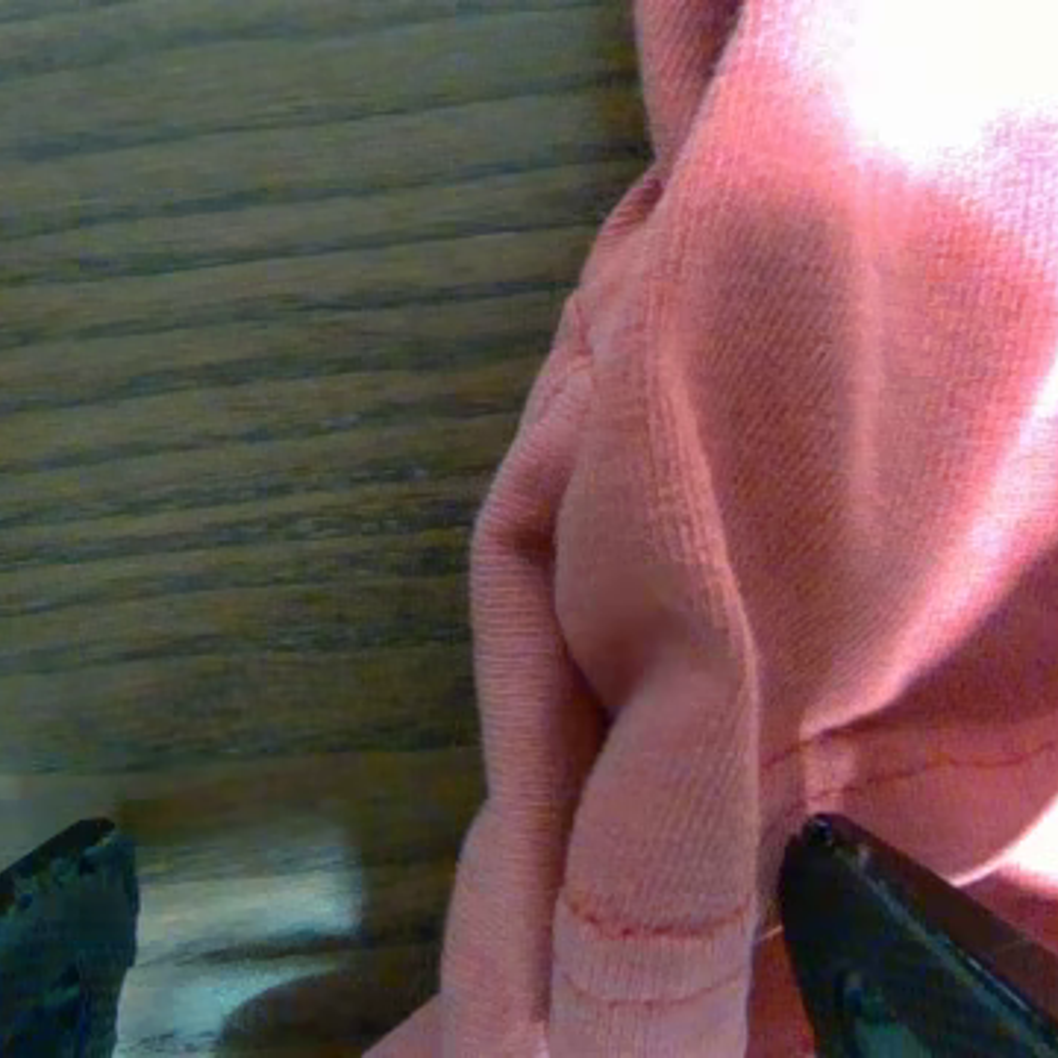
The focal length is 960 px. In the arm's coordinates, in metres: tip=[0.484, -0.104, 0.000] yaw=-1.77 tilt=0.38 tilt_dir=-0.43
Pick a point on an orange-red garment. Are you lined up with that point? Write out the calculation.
Orange-red garment: at (936, 539)
Where the gripper would land: (452, 868)
Gap right in the picture ≈ 0.041 m
Gap up in the picture ≈ 0.034 m
Picture right, in the arm's axes = (cos(yaw), sin(yaw)) = (cos(-1.77), sin(-1.77)) = (-0.198, -0.980)
Picture up, in the arm's axes = (-sin(yaw), cos(yaw)) = (0.980, -0.198)
Move = gap right * picture right + gap up * picture up = 0.041 * (-0.198, -0.980) + 0.034 * (0.980, -0.198) = (0.025, -0.047) m
Goal = tip + move = (0.484, -0.104) + (0.025, -0.047) = (0.509, -0.151) m
Length of the move = sqrt(0.025^2 + (-0.047)^2) = 0.053 m
Lined up (within 0.02 m)? 0.053 >= 0.02, so no
